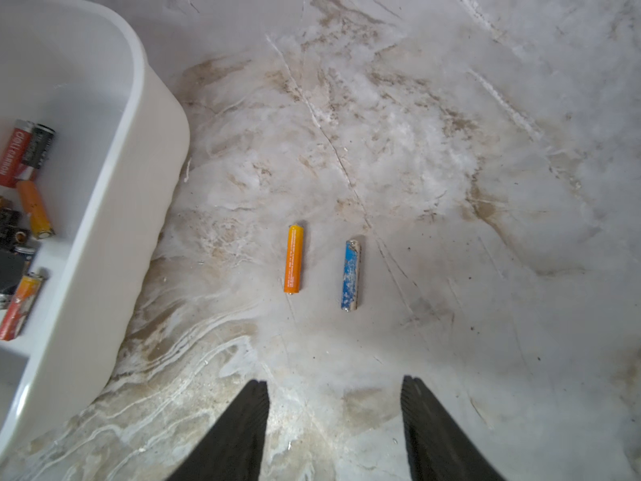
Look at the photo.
the marble counter seen at [498, 209] camera depth: 18 centimeters.
camera depth of pixel [391, 236]: 18 centimeters.
camera range to the scuffed blue cylindrical battery seen at [350, 275]: 17 centimeters.
3D dist the orange battery seen at [294, 259] to pixel [253, 184]: 6 centimeters.
